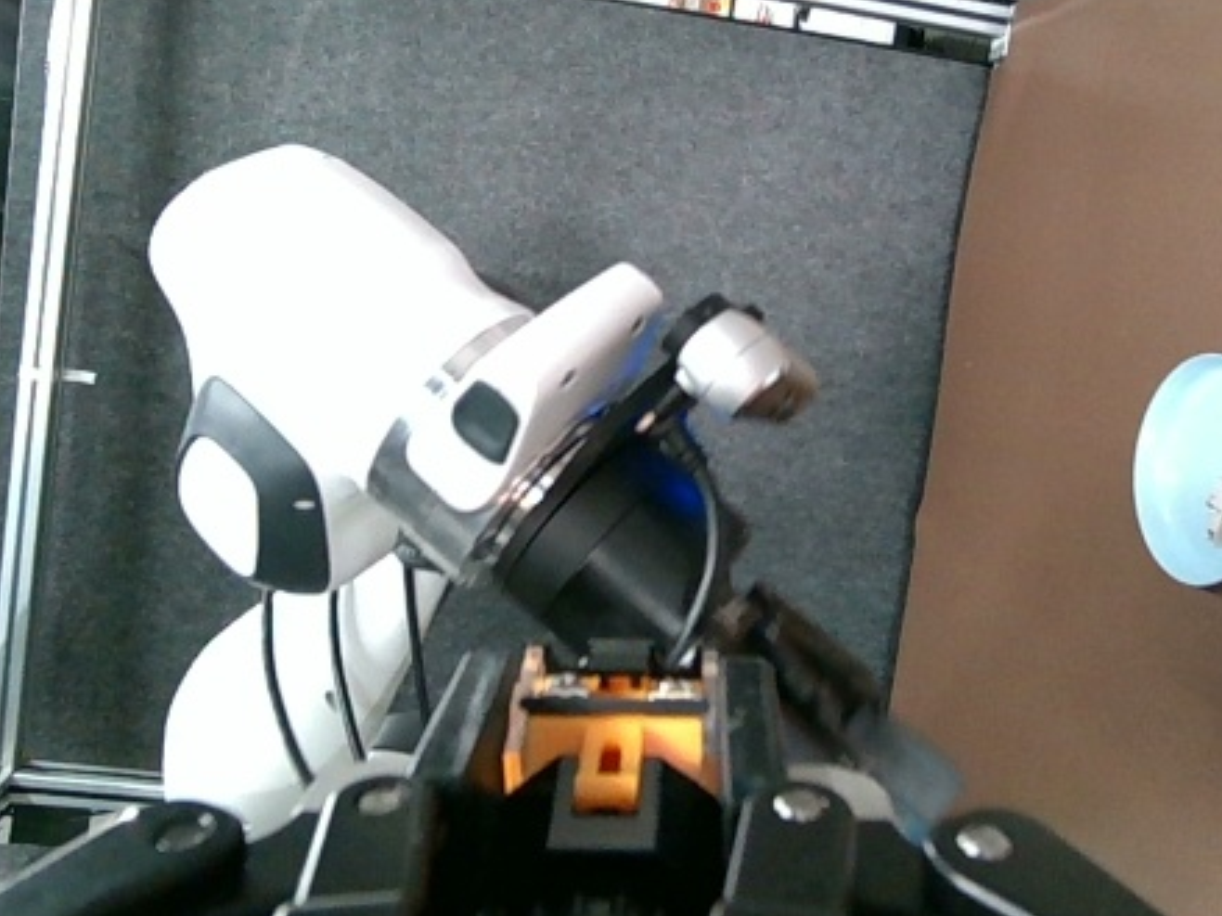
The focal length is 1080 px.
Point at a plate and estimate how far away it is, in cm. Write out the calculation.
Pixel: (1209, 407)
Endpoints: (1212, 354), (1212, 586)
Span in the image = 586 - 354 = 232 px
True span ~ 18.4 cm
Depth = focal length * true span / span in the image = 1080 * 18.4 / 232 = 85.7 cm
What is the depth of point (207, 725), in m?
0.527
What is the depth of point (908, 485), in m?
1.539
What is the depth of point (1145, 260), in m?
1.021
